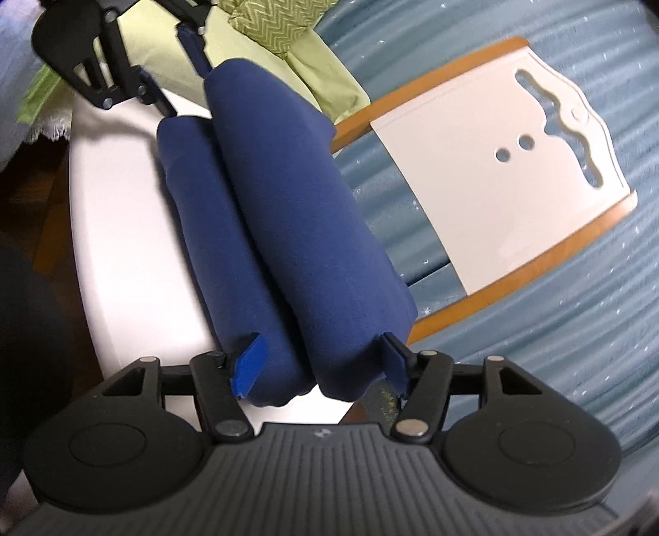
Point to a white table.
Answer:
[124, 230]

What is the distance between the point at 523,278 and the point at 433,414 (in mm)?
513

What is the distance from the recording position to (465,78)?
437 mm

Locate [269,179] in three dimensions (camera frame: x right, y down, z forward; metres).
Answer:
(-0.031, -0.050, 0.157)

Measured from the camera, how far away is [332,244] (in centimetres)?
15.6

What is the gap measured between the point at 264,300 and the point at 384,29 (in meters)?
1.421

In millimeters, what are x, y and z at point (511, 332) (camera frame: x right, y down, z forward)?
(877, 274, 1268)

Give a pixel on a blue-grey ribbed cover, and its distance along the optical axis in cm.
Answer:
(576,329), 116.3 cm

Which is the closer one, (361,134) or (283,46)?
(361,134)

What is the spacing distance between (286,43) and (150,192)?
101.8 centimetres

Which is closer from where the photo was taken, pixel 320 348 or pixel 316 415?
pixel 320 348

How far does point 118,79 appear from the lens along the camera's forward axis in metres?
0.136

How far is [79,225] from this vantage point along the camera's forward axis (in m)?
0.140

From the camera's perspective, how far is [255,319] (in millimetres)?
163

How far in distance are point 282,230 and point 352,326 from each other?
0.197 feet

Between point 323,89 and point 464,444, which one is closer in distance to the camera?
point 464,444

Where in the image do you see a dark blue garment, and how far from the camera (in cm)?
(272, 206), 15.7 cm

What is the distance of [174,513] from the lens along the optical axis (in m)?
0.033

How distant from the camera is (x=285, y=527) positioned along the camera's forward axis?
3.4cm

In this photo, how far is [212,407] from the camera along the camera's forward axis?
65 millimetres
